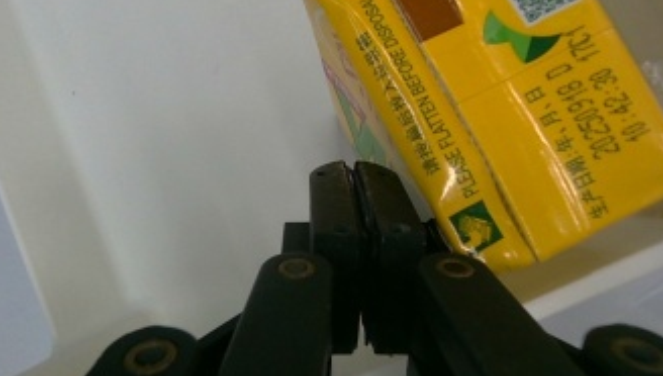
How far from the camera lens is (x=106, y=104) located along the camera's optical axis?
0.192 meters

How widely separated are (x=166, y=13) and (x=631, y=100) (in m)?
0.183

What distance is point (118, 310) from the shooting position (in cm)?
17.9

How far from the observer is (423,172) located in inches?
2.76

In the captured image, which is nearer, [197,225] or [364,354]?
[364,354]

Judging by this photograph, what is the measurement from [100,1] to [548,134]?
0.203m

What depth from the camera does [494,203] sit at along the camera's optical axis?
6.8 cm

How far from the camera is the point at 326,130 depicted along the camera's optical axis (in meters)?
0.179

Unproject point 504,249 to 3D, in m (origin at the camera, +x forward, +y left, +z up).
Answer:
(0.069, -0.027, -0.010)

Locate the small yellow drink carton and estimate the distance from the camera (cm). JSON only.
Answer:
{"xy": [504, 106], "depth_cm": 6.8}

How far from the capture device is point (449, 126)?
0.069 metres

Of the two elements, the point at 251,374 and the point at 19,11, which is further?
the point at 19,11

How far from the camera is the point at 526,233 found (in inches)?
2.64

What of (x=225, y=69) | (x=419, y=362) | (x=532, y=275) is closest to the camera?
(x=419, y=362)

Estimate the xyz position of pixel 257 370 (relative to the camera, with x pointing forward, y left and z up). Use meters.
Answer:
(0.052, 0.009, -0.022)

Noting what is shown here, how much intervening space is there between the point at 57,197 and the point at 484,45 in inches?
7.05

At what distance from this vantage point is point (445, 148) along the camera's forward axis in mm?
69

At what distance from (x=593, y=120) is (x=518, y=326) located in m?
0.033
